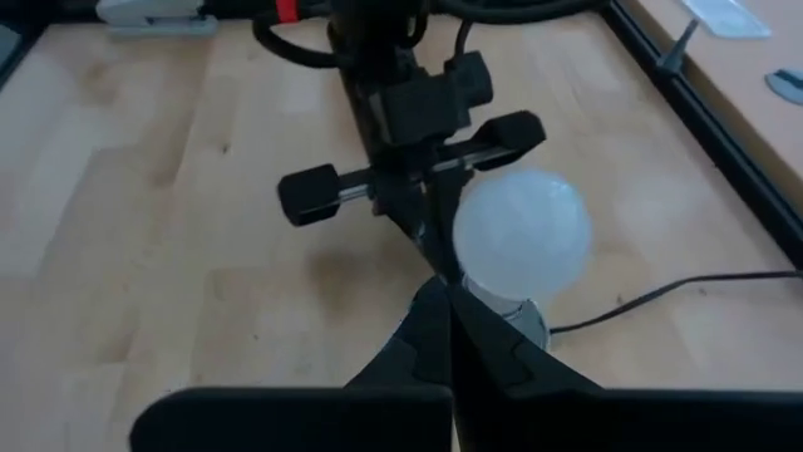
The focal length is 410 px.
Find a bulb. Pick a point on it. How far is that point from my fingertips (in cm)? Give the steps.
Where the fingertips would meet: at (444, 297), depth ≈ 10.9 cm
Bulb: at (522, 221), depth ≈ 17.2 cm
Forward = object depth - fingertip depth = 17.2 - 10.9 = 6.3 cm
Right of the fingertips ≈ 3.9 cm
Down from the fingertips ≈ -2.1 cm
Total distance = √(forward² + right² + down²) = √(6.3² + 3.9² + (-2.1)²) = 7.7 cm
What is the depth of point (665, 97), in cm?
47.1
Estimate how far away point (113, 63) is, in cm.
46.2
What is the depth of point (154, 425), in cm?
3.5
